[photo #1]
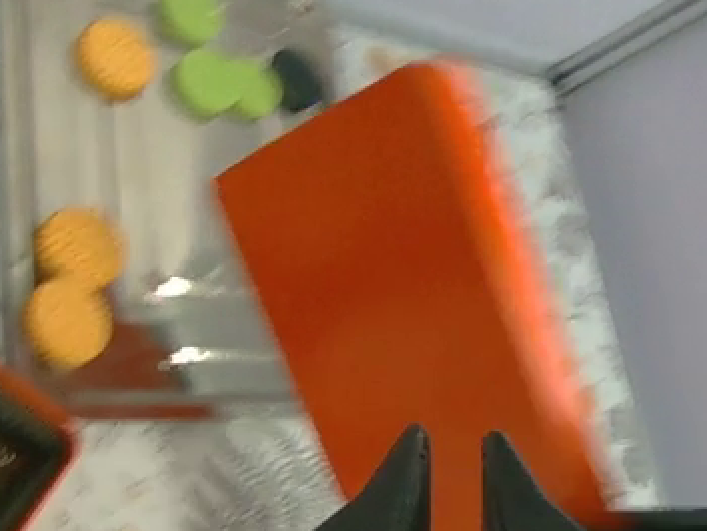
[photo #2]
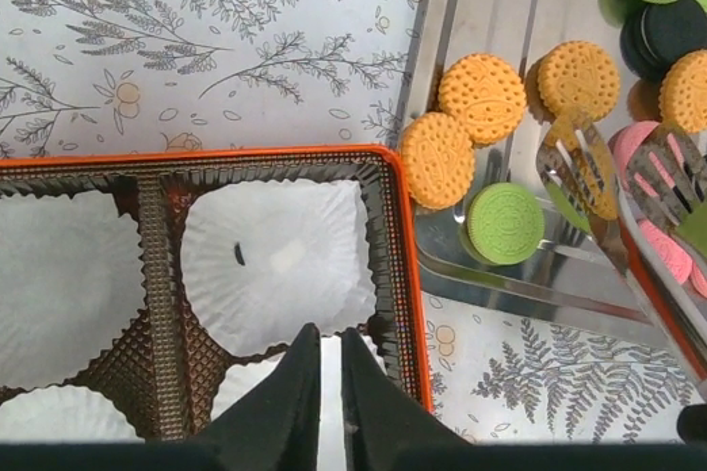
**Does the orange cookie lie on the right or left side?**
right

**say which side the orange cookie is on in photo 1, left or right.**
left

